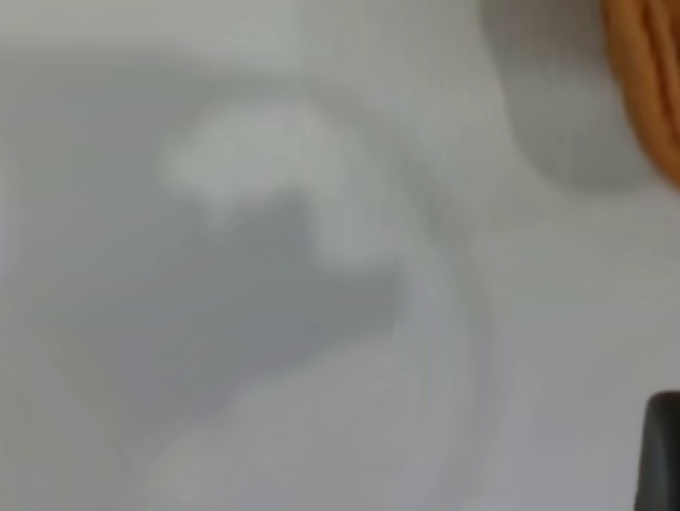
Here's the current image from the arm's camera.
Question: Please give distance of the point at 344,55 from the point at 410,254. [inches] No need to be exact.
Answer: 3 in.

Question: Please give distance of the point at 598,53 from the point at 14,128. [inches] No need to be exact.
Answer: 8 in.

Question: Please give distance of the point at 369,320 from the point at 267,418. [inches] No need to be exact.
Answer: 2 in.

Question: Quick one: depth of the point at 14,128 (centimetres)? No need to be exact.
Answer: 37 cm.

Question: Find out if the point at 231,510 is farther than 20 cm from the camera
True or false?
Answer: True.

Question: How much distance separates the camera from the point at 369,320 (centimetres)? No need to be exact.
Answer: 40 cm.

